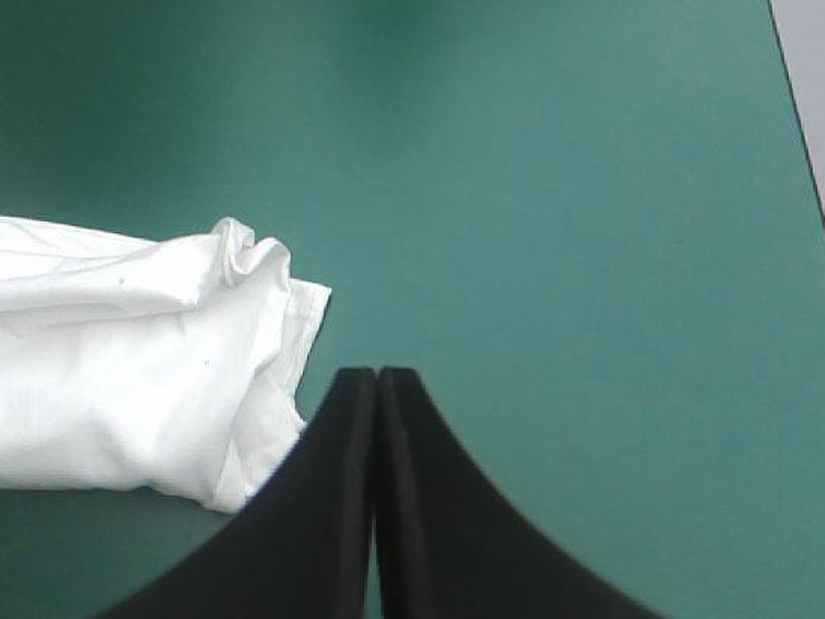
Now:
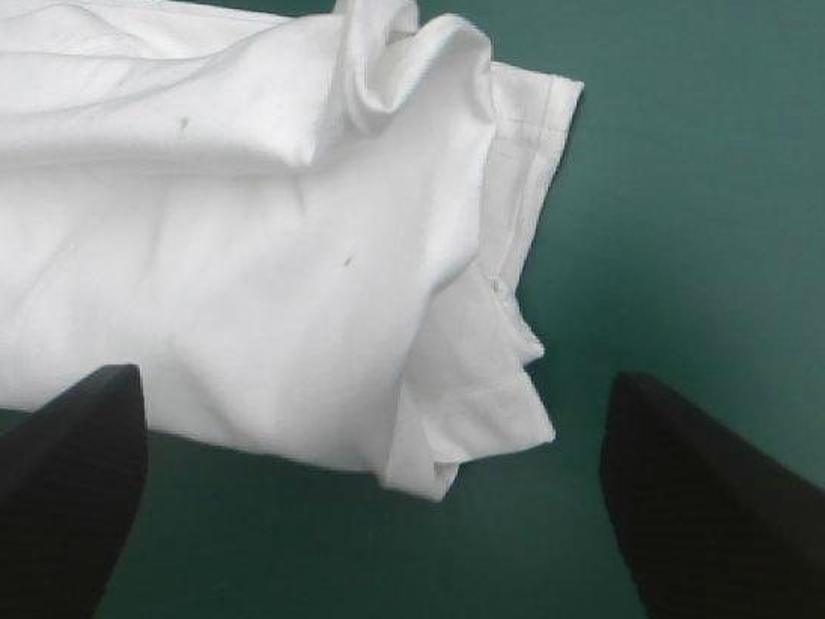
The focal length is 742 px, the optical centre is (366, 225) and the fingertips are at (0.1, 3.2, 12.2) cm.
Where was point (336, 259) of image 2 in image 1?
[200, 360]
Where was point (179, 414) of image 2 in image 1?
[84, 460]
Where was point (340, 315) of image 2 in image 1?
[196, 394]
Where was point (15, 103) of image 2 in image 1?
out of view
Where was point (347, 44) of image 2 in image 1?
[225, 245]
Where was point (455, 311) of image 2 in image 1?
[260, 400]
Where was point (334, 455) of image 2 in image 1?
[188, 476]
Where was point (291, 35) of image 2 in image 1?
[186, 243]
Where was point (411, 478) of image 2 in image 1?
[230, 495]
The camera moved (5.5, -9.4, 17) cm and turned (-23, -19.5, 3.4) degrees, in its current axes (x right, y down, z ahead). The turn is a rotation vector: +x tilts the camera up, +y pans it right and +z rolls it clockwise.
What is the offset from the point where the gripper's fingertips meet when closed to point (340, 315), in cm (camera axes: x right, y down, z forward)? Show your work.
Match in image 1: (196, 394)
Lens distortion: small
With the camera's turn undone = (196, 394) rotated by (23, 19.5, -3.4) degrees = (457, 91)
Parallax in y = 91 - 315 = -224 px
Pixels from centre = 91 - 225 = -134 px
Depth = (focal length * move down - pixels from centre * move ahead) / parallax = (742 * (-9.4) - (-134) * 17) / (-224) = (-6974.8 - (-2278)) / (-224) = -4696.8 / (-224) = 21.0 cm
Right of the camera = (x - centre x) * depth / focal length = (340 - 366) * 21.0 / 742 = -0.7 cm
Down from the camera = (y - centre y) * depth / focal length = (315 - 225) * 21.0 / 742 = 2.5 cm
Offset = (right, down, depth) - fingertips = (-0.7, 2.5, 21.0) - (0.1, 3.2, 12.2) = (-0.8, -0.7, 8.8) cm
Between the fingers? no
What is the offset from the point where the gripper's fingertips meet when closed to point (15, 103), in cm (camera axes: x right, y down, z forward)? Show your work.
Match in image 1: out of view, so can't triangulate
Depth by eye ~ 28.1 cm
Right of the camera ~ -13.1 cm
Down from the camera ~ -4.6 cm
Offset = (right, down, depth) - fingertips = (-13.1, -4.6, 28.1) - (0.1, 3.2, 12.2) = (-13.2, -7.8, 15.9) cm
Between the fingers? no
